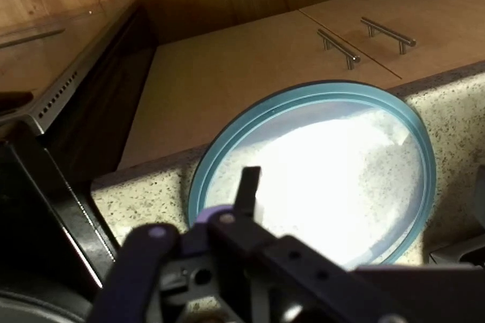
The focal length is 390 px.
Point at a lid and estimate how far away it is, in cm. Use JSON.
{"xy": [332, 135], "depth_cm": 42.9}
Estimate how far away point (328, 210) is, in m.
0.47
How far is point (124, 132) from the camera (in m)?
0.59
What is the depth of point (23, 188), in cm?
32.8
